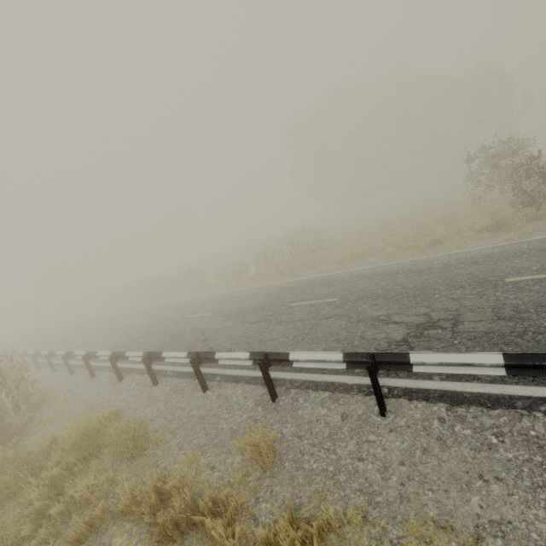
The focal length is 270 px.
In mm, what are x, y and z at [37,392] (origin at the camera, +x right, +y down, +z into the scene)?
(-7662, 3893, 8867)

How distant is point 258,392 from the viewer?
222 inches

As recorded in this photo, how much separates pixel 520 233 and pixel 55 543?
46.5 ft

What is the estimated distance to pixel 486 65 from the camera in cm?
3108

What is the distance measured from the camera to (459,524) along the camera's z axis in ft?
8.54

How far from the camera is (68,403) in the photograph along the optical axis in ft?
27.3

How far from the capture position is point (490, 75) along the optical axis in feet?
96.8

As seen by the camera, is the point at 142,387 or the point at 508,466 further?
the point at 142,387

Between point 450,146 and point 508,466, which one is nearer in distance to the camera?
point 508,466

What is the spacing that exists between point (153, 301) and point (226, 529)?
21190mm

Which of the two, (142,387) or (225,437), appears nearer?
(225,437)

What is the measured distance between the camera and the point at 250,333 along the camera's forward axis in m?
8.35

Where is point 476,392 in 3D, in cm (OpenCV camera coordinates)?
(282, 166, 378)

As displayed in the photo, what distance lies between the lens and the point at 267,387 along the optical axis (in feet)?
16.9

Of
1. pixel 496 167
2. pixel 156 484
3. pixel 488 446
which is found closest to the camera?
pixel 488 446

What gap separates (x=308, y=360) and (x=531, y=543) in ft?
9.87

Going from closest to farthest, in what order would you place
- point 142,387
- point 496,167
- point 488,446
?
point 488,446 < point 142,387 < point 496,167

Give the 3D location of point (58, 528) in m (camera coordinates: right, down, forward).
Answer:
(-3.25, 3.87, 4.13)

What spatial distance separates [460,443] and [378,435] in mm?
962

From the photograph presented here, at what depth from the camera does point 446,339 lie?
16.3 ft
